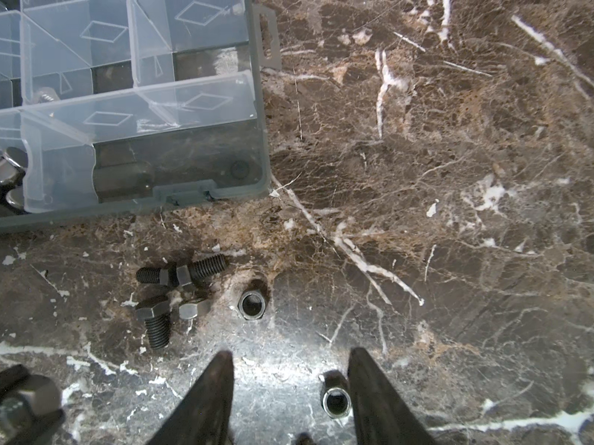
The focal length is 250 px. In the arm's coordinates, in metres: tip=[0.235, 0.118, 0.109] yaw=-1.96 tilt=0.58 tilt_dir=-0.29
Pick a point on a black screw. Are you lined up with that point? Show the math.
Black screw: pixel (149, 275)
Going straight down, the gripper lands at: (300, 305)
Offset right in the picture ≈ -0.115 m
Offset up in the picture ≈ 0.021 m
Picture right, in the arm's axes = (cos(yaw), sin(yaw)) = (cos(-1.96), sin(-1.96)) = (-0.379, -0.925)
Picture up, in the arm's axes = (-sin(yaw), cos(yaw)) = (0.925, -0.379)
Move = offset right · picture right + offset up · picture up = -0.115 · (-0.379, -0.925) + 0.021 · (0.925, -0.379) = (0.063, 0.098) m
New position = tip + move = (0.235, 0.118) + (0.063, 0.098) = (0.298, 0.216) m
Length of the move = √(0.063² + 0.098²) = 0.117 m
Lined up (within 0.02 m)? 0.117 ≥ 0.02, so no
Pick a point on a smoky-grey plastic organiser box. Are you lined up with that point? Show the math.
Smoky-grey plastic organiser box: pixel (152, 135)
Going straight down, the gripper lands at: (300, 305)
Offset right in the picture ≈ -0.126 m
Offset up in the picture ≈ 0.130 m
Picture right, in the arm's axes = (cos(yaw), sin(yaw)) = (cos(-1.96), sin(-1.96)) = (-0.379, -0.925)
Picture up, in the arm's axes = (-sin(yaw), cos(yaw)) = (0.925, -0.379)
Move = offset right · picture right + offset up · picture up = -0.126 · (-0.379, -0.925) + 0.130 · (0.925, -0.379) = (0.168, 0.067) m
New position = tip + move = (0.235, 0.118) + (0.168, 0.067) = (0.403, 0.185) m
Length of the move = √(0.168² + 0.067²) = 0.181 m
Lined up (within 0.02 m)? 0.181 ≥ 0.02, so no
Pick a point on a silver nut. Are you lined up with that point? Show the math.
Silver nut: pixel (192, 309)
Going straight down, the gripper lands at: (300, 305)
Offset right in the picture ≈ -0.077 m
Offset up in the picture ≈ 0.000 m
Picture right, in the arm's axes = (cos(yaw), sin(yaw)) = (cos(-1.96), sin(-1.96)) = (-0.379, -0.925)
Picture up, in the arm's axes = (-sin(yaw), cos(yaw)) = (0.925, -0.379)
Move = offset right · picture right + offset up · picture up = -0.077 · (-0.379, -0.925) + 0.000 · (0.925, -0.379) = (0.029, 0.071) m
New position = tip + move = (0.235, 0.118) + (0.029, 0.071) = (0.264, 0.189) m
Length of the move = √(0.029² + 0.071²) = 0.077 m
Lined up (within 0.02 m)? 0.077 ≥ 0.02, so no
